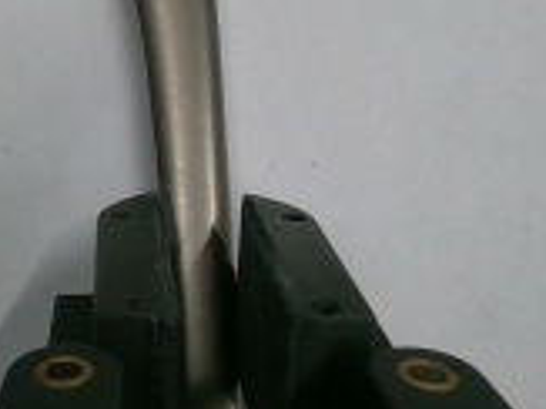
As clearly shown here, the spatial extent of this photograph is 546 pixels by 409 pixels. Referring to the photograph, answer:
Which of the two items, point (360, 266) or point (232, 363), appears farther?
point (360, 266)

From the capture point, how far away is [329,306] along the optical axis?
3.05 inches

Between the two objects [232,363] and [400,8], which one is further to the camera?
[400,8]

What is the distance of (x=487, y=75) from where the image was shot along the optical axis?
0.142 m

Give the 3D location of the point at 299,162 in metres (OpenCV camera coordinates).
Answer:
(0.004, -0.007, 0.128)

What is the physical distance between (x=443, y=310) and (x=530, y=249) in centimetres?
1.9

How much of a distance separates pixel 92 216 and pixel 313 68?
49 mm

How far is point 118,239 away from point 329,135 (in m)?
0.053

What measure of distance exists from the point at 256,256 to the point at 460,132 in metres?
0.061

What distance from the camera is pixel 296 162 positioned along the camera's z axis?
12.8 cm

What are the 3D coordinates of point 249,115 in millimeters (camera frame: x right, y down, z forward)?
(-4, -15, 125)

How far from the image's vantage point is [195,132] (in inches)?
4.43

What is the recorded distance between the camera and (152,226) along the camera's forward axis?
9.2 cm

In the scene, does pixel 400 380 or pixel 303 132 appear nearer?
pixel 400 380

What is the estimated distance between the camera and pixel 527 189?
0.134 m

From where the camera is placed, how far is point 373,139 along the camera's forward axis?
132 millimetres

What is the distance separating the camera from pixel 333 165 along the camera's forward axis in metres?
0.129

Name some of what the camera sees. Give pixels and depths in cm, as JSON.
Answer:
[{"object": "flat handle", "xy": [185, 169], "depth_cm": 10.5}]
